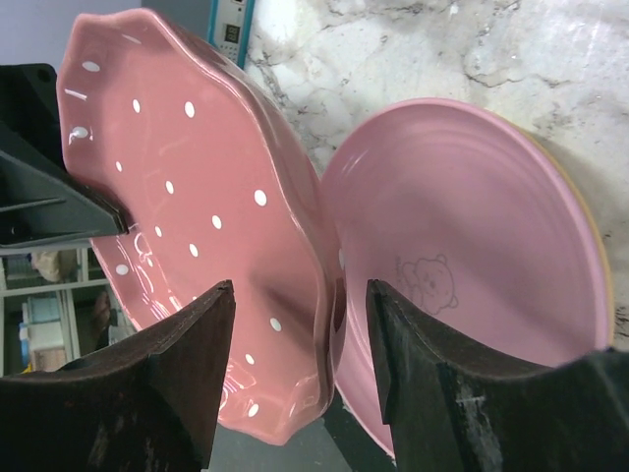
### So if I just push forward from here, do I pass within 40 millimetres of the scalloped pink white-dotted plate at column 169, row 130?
No.

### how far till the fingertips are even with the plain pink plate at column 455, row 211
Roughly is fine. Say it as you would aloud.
Sixty-one millimetres.

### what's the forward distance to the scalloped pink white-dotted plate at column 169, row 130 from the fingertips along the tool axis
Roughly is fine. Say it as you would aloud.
Fifty-nine millimetres.

